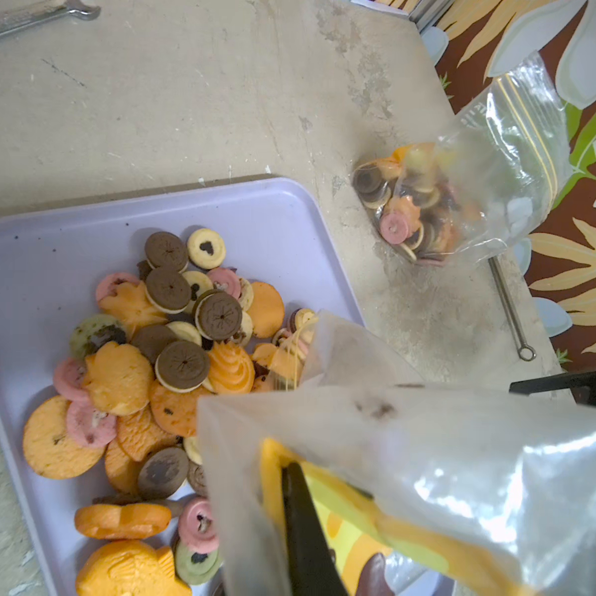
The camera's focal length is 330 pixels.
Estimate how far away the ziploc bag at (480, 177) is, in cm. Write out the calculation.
True size ≈ 13.0 cm
Edge pixels: (449, 128), (519, 238)
Apparent size = √((519 − 449)² + (238 − 128)²) = 130 px
Depth = focal length × true size / apparent size = 330 × 13.0 / 130 = 33.0 cm
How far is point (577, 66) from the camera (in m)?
0.476
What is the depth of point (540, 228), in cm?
55.7
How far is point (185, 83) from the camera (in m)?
0.300
